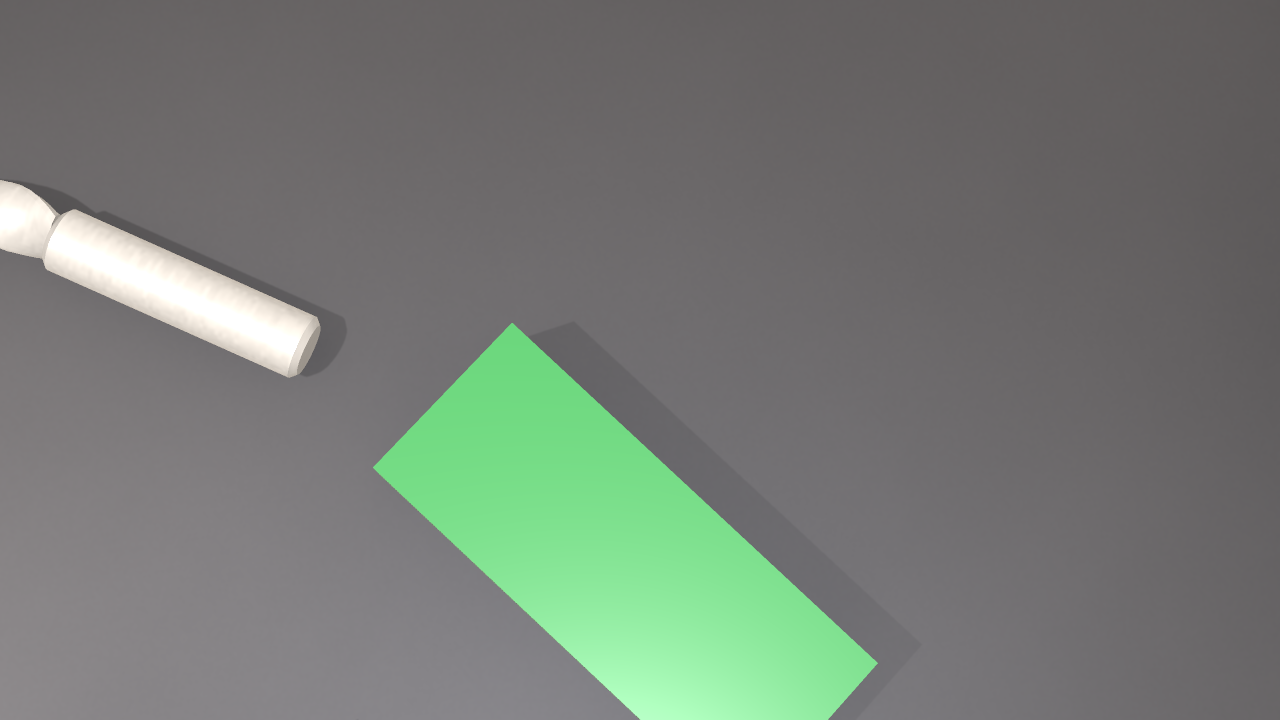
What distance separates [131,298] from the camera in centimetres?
24.2

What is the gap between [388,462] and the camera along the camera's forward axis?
0.232 m

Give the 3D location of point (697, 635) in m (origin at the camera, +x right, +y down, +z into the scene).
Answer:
(0.007, 0.035, 0.232)

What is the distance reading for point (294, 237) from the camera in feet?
0.827

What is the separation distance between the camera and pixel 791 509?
0.251 meters

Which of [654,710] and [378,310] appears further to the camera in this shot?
[378,310]

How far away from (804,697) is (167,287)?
100 millimetres

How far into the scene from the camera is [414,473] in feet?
0.763

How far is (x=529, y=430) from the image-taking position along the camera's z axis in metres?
0.234

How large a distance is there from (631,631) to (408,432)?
0.038m

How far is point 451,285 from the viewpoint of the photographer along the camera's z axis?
252 millimetres

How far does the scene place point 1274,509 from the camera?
0.838 feet

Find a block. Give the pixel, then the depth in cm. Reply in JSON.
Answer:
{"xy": [615, 550], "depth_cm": 23.3}

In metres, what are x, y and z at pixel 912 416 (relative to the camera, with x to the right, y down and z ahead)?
(0.038, 0.008, 0.254)

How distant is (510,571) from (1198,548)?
98 millimetres

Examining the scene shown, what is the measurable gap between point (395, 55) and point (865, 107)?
68 mm

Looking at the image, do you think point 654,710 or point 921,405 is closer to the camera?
point 654,710
